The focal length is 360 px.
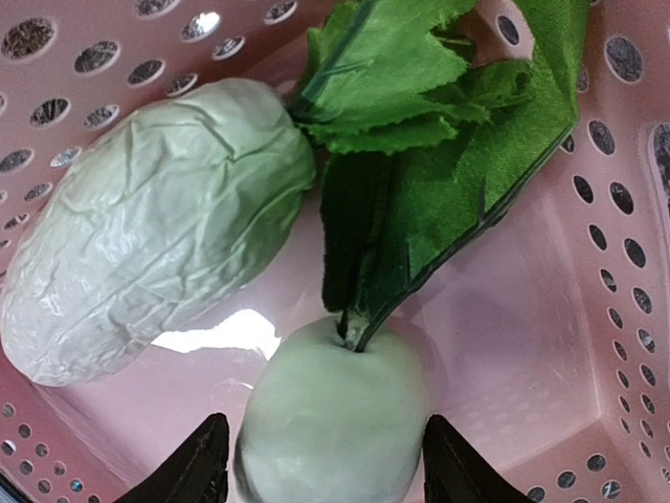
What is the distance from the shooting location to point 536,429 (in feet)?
0.398

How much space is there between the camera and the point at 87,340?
0.076 meters

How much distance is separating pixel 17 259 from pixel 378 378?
103 millimetres

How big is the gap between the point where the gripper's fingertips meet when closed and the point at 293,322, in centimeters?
3.8

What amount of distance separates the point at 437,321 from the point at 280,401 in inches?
2.24

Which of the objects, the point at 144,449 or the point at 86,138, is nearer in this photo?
the point at 86,138

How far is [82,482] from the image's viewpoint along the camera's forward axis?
0.147m

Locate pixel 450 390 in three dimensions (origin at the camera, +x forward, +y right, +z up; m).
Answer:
(0.118, 0.046, -0.050)

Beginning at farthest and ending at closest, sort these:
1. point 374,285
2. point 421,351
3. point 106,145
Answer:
1. point 421,351
2. point 374,285
3. point 106,145

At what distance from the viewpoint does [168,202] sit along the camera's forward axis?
0.058 meters

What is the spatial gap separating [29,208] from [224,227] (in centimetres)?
6.3

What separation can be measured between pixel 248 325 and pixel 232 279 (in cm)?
5.1

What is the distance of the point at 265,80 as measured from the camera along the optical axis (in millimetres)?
91

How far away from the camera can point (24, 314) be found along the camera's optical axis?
7.3 cm

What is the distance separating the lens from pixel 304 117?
0.064 meters

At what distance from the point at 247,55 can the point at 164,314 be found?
0.065 m

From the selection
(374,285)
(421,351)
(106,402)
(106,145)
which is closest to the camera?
(106,145)

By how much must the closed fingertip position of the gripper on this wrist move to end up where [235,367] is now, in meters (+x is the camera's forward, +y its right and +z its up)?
(0.030, -0.033, 0.010)

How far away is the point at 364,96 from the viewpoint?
60 mm

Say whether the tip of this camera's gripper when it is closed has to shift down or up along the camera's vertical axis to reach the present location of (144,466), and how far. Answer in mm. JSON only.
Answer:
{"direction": "down", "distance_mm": 65}

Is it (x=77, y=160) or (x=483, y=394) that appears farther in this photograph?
(x=483, y=394)

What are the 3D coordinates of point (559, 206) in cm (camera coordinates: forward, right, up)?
(9.2, 7.0, 1.4)

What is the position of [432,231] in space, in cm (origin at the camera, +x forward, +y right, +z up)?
(7.2, 2.2, 0.4)

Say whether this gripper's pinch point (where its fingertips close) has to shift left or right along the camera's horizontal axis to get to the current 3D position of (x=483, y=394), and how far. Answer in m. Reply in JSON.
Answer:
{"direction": "right", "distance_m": 0.058}

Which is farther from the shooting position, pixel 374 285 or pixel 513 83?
pixel 374 285

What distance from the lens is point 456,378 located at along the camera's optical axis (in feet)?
0.382
